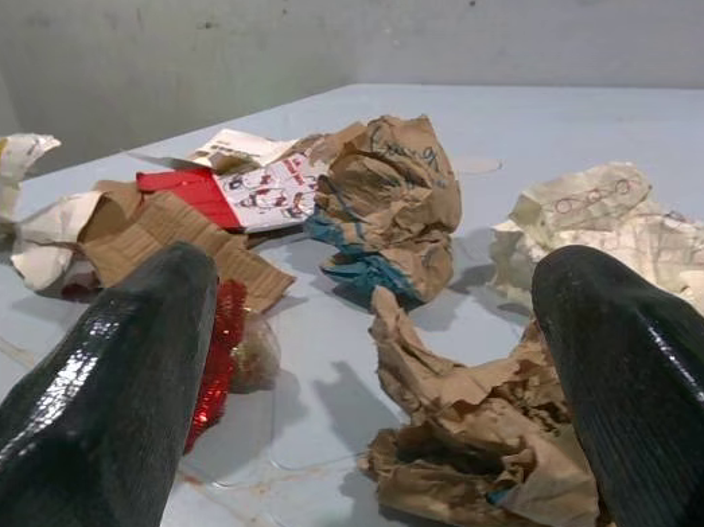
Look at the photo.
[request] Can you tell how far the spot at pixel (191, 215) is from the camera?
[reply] 30.8 cm
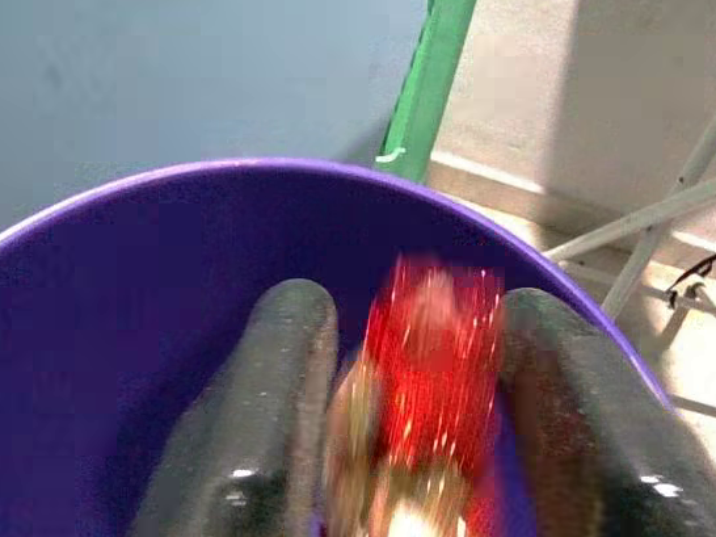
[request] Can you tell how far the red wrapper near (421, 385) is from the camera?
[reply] 8.3 cm
